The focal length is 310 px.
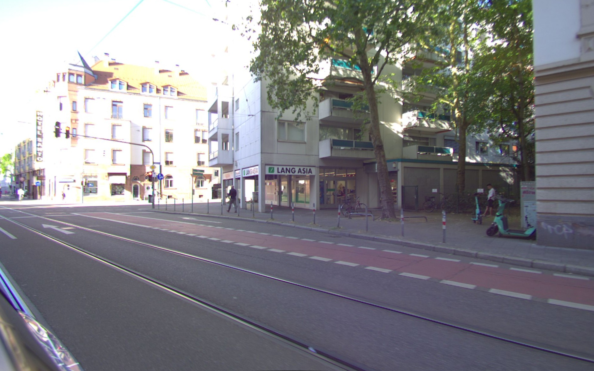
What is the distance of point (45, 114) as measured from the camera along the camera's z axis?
4788 cm

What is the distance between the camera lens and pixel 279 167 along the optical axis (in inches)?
839

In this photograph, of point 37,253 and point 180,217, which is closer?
point 37,253

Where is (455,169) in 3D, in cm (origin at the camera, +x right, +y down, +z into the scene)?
(1211, -104, 2296)

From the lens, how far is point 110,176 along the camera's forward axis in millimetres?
44331

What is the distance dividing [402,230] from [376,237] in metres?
1.72

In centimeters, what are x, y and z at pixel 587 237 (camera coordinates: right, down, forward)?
(706, 124, 738)

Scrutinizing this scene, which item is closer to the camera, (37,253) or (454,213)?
(37,253)

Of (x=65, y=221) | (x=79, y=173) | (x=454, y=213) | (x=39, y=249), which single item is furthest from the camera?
(x=79, y=173)

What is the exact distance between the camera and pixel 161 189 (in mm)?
47544

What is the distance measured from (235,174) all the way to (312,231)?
15807 mm

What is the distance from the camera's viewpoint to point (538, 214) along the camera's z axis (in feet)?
31.2

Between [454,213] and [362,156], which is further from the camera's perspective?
[362,156]

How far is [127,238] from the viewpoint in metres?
9.79

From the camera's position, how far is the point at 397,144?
25.9 m

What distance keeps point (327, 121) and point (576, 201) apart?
16.8m

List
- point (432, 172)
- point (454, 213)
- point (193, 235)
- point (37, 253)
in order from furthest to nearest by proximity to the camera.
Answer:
1. point (432, 172)
2. point (454, 213)
3. point (193, 235)
4. point (37, 253)

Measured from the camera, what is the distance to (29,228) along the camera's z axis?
1258 centimetres

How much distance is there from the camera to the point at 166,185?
48.5 m

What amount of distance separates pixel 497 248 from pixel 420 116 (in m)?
19.2

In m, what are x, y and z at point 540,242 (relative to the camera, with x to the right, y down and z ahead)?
(6.66, 1.51, 8.27)

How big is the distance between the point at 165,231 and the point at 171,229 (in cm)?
51

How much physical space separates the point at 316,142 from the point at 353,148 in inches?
108
